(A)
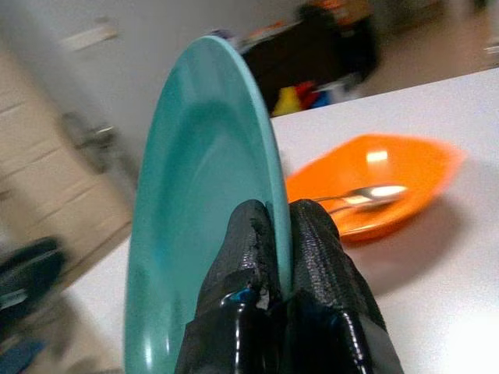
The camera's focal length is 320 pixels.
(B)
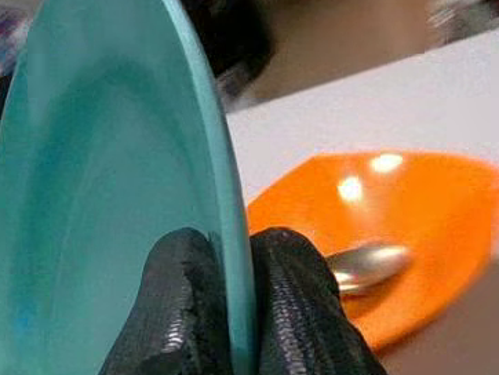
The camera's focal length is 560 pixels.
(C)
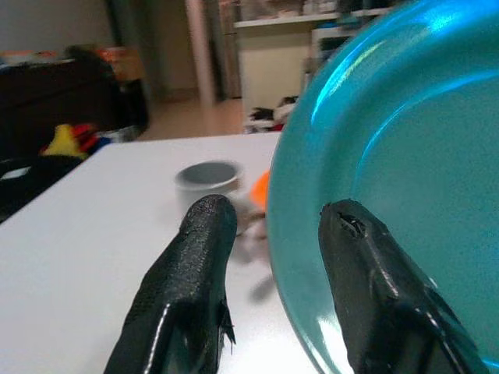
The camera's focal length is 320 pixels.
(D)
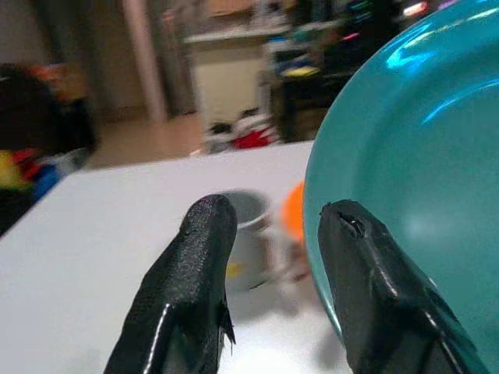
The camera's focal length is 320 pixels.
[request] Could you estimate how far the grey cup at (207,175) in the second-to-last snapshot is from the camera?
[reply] about 41.5 centimetres
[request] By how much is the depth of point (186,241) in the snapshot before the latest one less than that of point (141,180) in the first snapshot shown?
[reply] 15.2 centimetres
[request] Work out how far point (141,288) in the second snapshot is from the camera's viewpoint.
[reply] about 7.6 centimetres
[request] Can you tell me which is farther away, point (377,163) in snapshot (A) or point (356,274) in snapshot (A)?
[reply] point (377,163) in snapshot (A)
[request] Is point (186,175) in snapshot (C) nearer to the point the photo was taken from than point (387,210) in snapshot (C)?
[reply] no
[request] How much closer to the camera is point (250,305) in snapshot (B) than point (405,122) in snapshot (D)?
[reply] 8.3 centimetres
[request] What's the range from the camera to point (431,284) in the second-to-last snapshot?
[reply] about 6.8 centimetres
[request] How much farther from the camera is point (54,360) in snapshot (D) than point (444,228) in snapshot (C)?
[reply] 16.0 centimetres
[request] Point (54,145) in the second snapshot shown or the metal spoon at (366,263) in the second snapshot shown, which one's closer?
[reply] point (54,145) in the second snapshot shown
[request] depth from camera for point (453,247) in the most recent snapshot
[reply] about 13.1 centimetres
